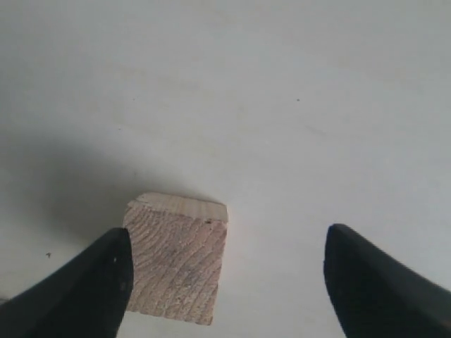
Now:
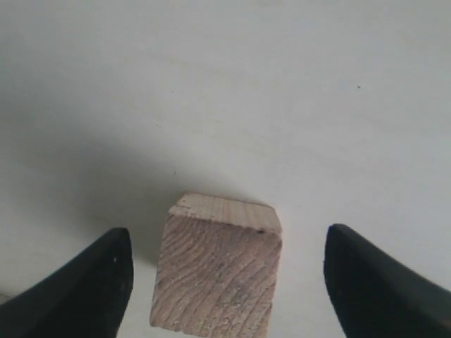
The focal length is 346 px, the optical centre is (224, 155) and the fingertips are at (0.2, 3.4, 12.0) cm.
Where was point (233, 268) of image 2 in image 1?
[184, 254]
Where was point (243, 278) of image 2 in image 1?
[193, 263]
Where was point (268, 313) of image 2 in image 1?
[215, 293]
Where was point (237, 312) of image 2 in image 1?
[188, 292]
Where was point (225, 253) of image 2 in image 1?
[178, 241]
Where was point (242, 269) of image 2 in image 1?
[192, 255]
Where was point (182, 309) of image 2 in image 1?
[139, 291]
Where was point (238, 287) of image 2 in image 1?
[189, 271]
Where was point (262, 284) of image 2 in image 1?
[209, 268]
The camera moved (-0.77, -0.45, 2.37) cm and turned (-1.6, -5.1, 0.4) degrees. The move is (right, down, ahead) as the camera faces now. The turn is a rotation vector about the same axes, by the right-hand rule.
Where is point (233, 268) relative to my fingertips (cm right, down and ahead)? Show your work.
Match in image 1: (184, 254)
Lens distortion: small
With the camera's turn undone = (184, 254) rotated by (1.6, 5.1, -0.4) degrees = (216, 243)
Shift in y = 243 − 268 = -25 px
Pixels from centre = 243 − 155 = 88 px
Depth = (focal length × move down − pixels from centre × move ahead) / shift = (346 × (-0.45) − 88 × 2.37) / (-25) = (-155.7 − 208.56) / (-25) = -364.26 / (-25) = 14.6 cm
Right of the camera = (x − centre x) × depth / focal length = (233 − 224) × 14.6 / 346 = 0.4 cm
Down from the camera = (y − centre y) × depth / focal length = (268 − 155) × 14.6 / 346 = 4.8 cm
From the fingertips = (right, down, depth) − fingertips = (0.4, 4.8, 14.6) − (0.2, 3.4, 12.0) = (0.2, 1.4, 2.6) cm
Between the fingers? no
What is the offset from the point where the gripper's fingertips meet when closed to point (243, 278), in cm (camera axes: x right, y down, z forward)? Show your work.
Match in image 1: (193, 263)
Lens distortion: small
With the camera's turn undone = (193, 263) rotated by (1.6, 5.1, -0.4) degrees = (225, 252)
Shift in y = 252 − 278 = -26 px
Pixels from centre = 252 − 155 = 97 px
Depth = (focal length × move down − pixels from centre × move ahead) / shift = (346 × (-0.45) − 97 × 2.37) / (-26) = (-155.7 − 229.89) / (-26) = -385.59 / (-26) = 14.8 cm
Right of the camera = (x − centre x) × depth / focal length = (243 − 224) × 14.8 / 346 = 0.8 cm
Down from the camera = (y − centre y) × depth / focal length = (278 − 155) × 14.8 / 346 = 5.3 cm
From the fingertips = (right, down, depth) − fingertips = (0.8, 5.3, 14.8) − (0.2, 3.4, 12.0) = (0.6, 1.9, 2.8) cm
Between the fingers? no
